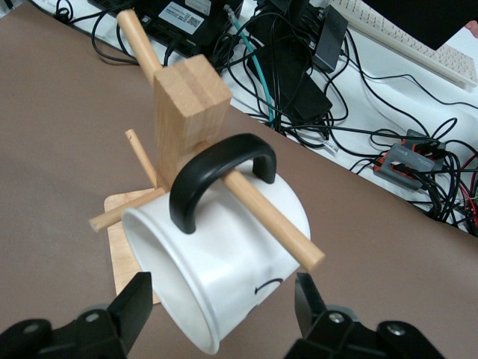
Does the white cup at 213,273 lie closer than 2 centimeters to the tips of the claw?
nope
